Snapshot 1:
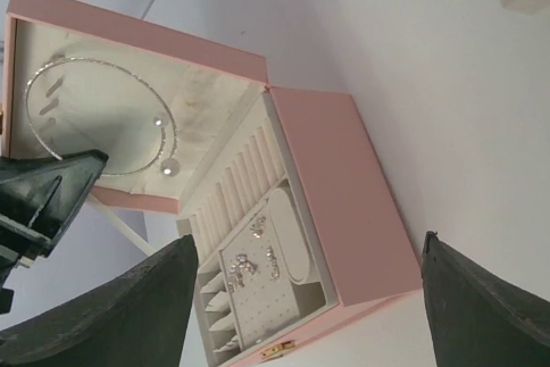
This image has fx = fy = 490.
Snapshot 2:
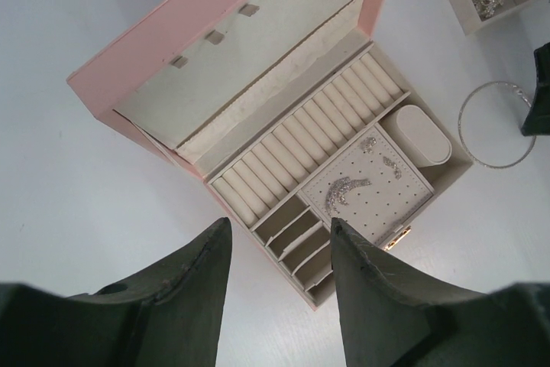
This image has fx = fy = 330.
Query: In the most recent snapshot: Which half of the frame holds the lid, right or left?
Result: right
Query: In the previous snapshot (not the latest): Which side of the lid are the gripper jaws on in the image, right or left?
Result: right
